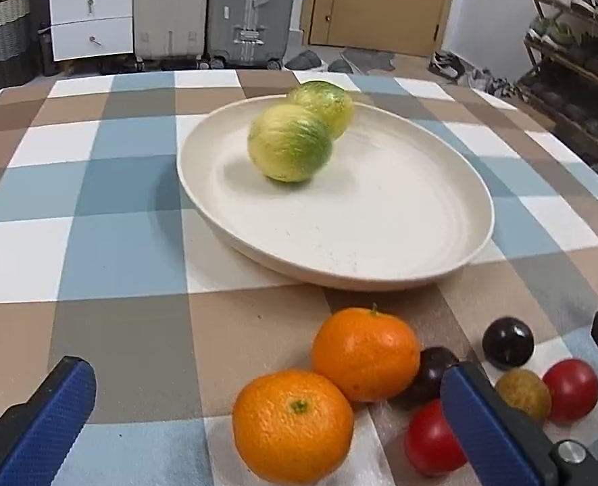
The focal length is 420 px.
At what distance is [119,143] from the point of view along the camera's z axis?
1.078 ft

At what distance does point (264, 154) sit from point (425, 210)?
0.419ft

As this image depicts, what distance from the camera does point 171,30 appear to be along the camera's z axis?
159.9cm

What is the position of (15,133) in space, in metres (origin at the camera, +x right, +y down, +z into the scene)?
(-0.271, -0.107, 0.323)

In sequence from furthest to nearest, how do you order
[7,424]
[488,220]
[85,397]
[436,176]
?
[436,176], [488,220], [85,397], [7,424]

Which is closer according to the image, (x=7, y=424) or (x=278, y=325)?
(x=7, y=424)

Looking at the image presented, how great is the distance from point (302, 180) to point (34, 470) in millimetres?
260

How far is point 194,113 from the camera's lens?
1.259 feet

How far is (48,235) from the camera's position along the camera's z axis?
235 mm

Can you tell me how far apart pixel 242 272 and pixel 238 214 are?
4.9 centimetres

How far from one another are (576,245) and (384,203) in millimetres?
195

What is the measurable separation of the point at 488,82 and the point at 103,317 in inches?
92.76

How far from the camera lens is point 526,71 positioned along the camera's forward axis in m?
1.96

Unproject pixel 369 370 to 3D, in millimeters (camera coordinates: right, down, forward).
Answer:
(29, 52, 163)

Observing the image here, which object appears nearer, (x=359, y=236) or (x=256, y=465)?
(x=256, y=465)

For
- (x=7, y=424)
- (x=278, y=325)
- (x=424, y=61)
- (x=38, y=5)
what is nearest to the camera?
(x=7, y=424)

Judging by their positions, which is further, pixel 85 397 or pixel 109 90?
pixel 109 90

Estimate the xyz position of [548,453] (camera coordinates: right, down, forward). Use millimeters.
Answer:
(53, 43, 67)

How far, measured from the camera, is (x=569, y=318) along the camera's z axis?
251 mm

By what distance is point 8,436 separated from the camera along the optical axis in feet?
0.20

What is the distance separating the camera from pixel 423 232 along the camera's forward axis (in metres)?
0.29

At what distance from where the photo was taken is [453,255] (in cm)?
26.5

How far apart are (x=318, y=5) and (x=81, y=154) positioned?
2.33 m
